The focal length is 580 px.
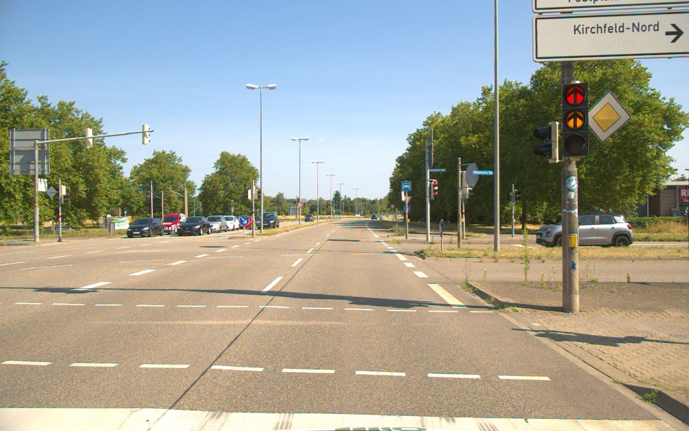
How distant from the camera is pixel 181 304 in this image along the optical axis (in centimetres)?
986

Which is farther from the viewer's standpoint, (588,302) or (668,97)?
(668,97)

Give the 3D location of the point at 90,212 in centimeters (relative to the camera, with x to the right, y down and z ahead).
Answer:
(-3012, 5, 6716)

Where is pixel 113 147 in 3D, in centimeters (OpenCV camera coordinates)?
(-2826, -735, 6936)

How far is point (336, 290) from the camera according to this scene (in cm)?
1186

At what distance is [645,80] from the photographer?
47.2 metres

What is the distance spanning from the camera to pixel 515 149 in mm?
48235

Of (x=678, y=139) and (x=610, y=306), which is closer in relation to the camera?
(x=610, y=306)

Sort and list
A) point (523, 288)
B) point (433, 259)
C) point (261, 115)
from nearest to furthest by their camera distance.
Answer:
1. point (523, 288)
2. point (433, 259)
3. point (261, 115)

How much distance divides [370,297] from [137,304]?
4.08 meters

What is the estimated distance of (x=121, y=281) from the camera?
1301 centimetres

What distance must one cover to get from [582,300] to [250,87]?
3518 centimetres

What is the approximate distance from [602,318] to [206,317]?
602 centimetres

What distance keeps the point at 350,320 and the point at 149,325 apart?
9.34 ft

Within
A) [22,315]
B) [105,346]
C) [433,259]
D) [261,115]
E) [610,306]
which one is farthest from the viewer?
[261,115]

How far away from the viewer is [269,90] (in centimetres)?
4222

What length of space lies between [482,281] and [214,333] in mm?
7493

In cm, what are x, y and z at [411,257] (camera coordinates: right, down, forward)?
(226, 158, 2121)

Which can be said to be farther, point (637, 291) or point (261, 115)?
point (261, 115)

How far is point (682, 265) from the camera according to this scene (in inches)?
696

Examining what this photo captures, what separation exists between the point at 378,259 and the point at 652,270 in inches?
336

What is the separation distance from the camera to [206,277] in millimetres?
14113

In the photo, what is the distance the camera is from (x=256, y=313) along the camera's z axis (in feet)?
29.1
